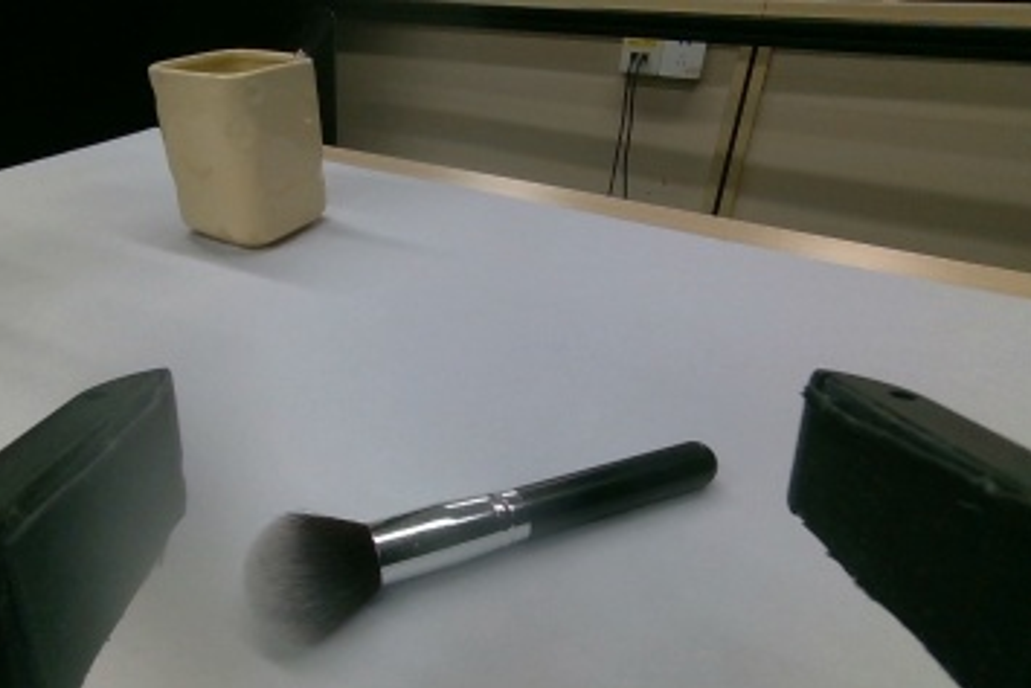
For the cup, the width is ninety-nine millimetres.
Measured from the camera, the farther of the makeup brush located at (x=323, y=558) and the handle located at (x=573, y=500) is the handle.
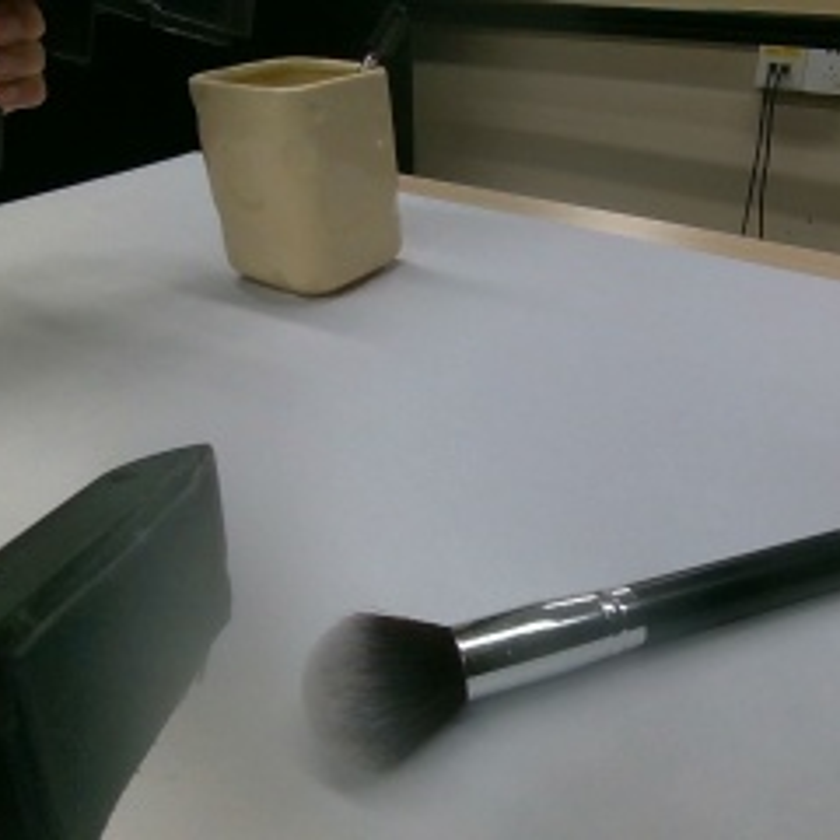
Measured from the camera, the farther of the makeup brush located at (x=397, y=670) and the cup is the cup.
